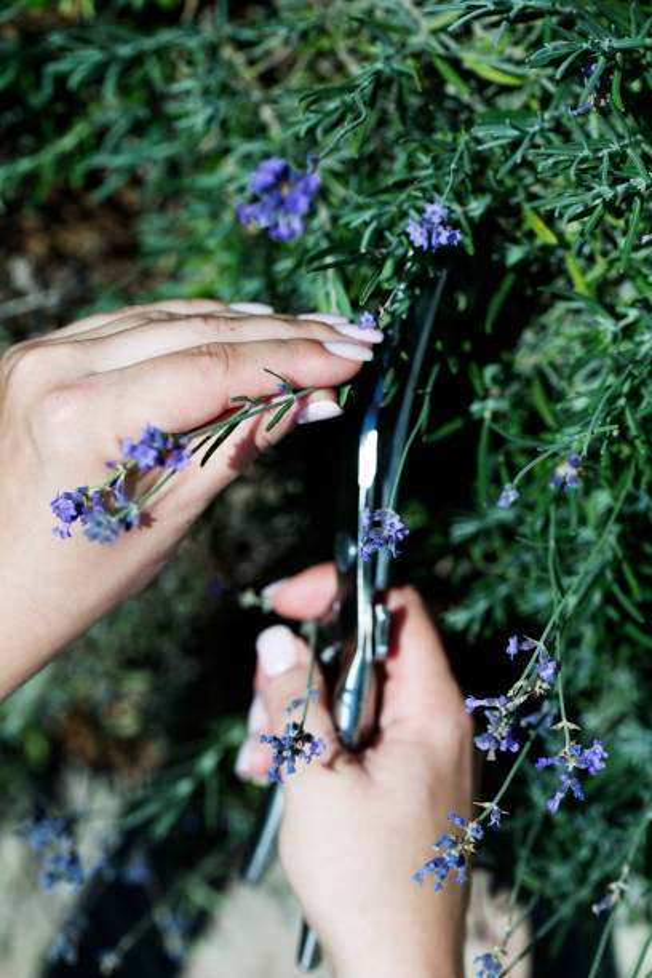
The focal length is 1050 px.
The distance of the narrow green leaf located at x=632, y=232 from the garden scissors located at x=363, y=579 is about 5.3in.
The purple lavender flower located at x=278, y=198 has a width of 1.0in.
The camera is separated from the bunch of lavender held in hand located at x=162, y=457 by 11.5in.
